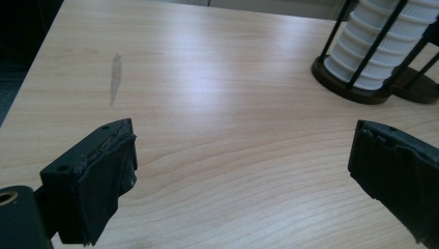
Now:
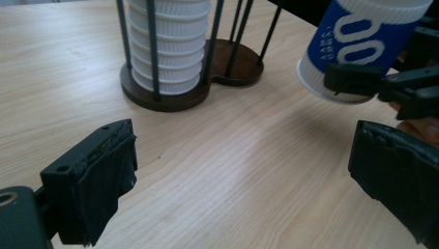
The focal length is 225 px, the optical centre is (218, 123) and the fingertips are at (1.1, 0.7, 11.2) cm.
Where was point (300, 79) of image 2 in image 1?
out of view
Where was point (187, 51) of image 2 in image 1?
[398, 51]
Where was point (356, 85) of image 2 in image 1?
out of view
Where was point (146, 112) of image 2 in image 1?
[335, 96]
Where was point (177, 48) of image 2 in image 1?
[393, 46]
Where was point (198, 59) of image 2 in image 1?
[397, 63]
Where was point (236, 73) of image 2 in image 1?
[416, 89]
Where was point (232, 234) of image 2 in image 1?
out of view
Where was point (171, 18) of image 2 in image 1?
[406, 18]
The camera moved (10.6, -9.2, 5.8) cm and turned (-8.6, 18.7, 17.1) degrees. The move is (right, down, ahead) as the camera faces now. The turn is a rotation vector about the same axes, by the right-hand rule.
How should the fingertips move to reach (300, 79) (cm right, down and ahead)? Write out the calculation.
Same point in image 1: out of view, so can't triangulate
Depth ≈ 21.7 cm
Right of the camera = (x - centre x) × depth / focal length = (300 - 218) × 21.7 / 225 = 7.9 cm
Down from the camera = (y - centre y) × depth / focal length = (79 - 123) × 21.7 / 225 = -4.2 cm
Offset = (right, down, depth) - fingertips = (7.9, -4.2, 21.7) - (1.1, 0.7, 11.2) = (6.8, -4.9, 10.5) cm
Between the fingers? no
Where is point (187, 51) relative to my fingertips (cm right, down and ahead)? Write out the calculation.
Same point in image 1: (398, 51)
Lens distortion: small
Without the rotation = (398, 51) rotated by (8.6, -18.7, -17.1) degrees = (279, -9)
Parallax in x = 279 - 187 = 92 px
Pixels from centre = 279 - 218 = 61 px
Depth = (focal length × move right - pixels from centre × move ahead) / parallax = (225 × 10.6 - 61 × 5.8) / 92 = (2385 - 353.8) / 92 = 2031.2 / 92 = 22.1 cm
Right of the camera = (x - centre x) × depth / focal length = (187 - 218) × 22.1 / 225 = -3.0 cm
Down from the camera = (y - centre y) × depth / focal length = (51 - 123) × 22.1 / 225 = -7.1 cm
Offset = (right, down, depth) - fingertips = (-3.0, -7.1, 22.1) - (1.1, 0.7, 11.2) = (-4.1, -7.8, 10.9) cm
Between the fingers? no
